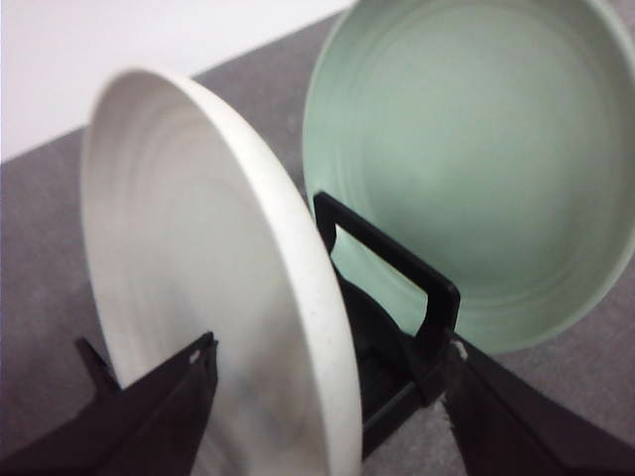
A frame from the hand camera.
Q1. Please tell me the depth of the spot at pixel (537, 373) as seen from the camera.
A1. 0.261 m.

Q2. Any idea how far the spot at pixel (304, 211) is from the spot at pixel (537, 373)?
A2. 0.213 m.

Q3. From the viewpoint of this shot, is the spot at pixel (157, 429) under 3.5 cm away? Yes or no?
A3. No.

